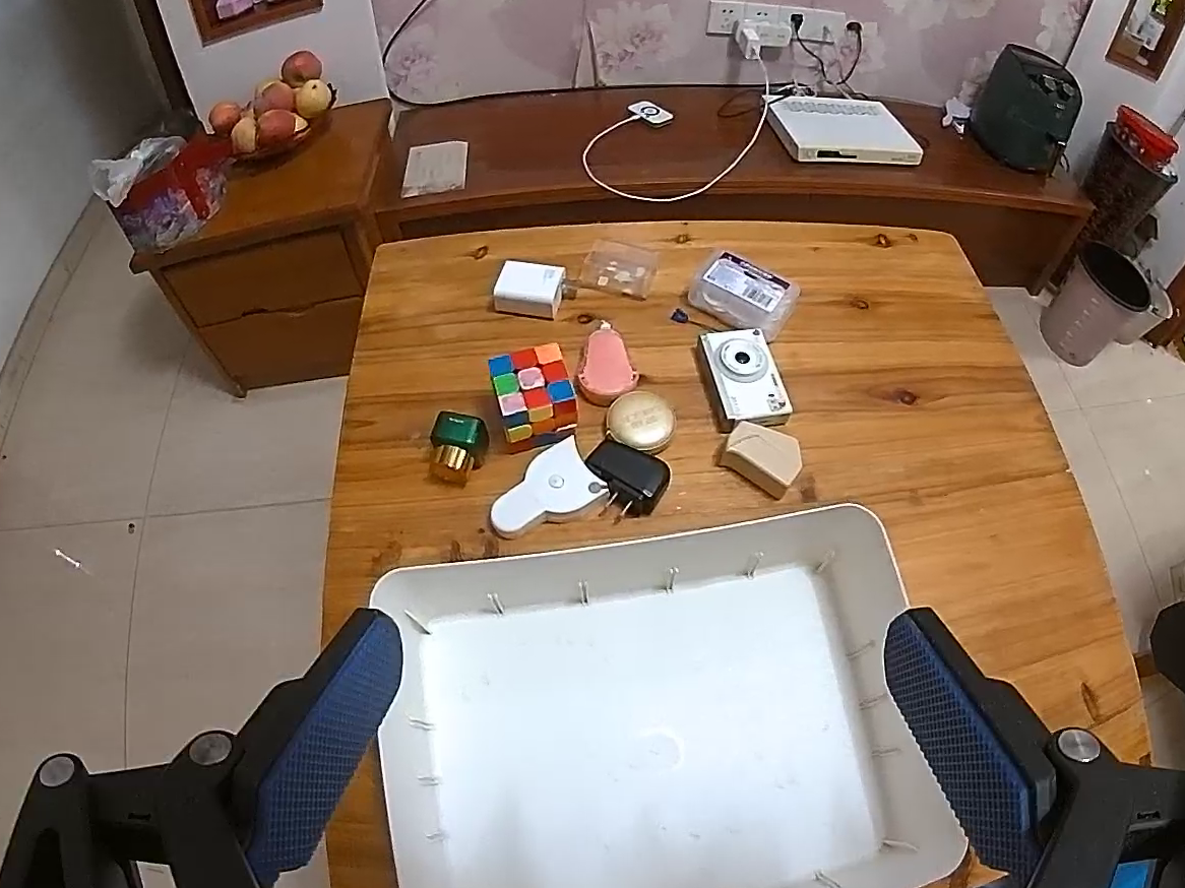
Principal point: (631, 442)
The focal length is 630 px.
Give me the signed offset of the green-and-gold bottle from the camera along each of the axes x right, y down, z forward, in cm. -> (-12.9, 0.3, 43.9)
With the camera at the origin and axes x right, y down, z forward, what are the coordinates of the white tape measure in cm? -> (-6.9, 3.6, 43.9)
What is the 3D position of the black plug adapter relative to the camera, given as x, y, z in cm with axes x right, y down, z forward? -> (-0.6, 2.5, 44.3)
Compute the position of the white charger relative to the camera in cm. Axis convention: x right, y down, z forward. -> (-9.6, -13.3, 52.7)
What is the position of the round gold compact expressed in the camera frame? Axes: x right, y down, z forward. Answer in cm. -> (0.3, -1.6, 47.4)
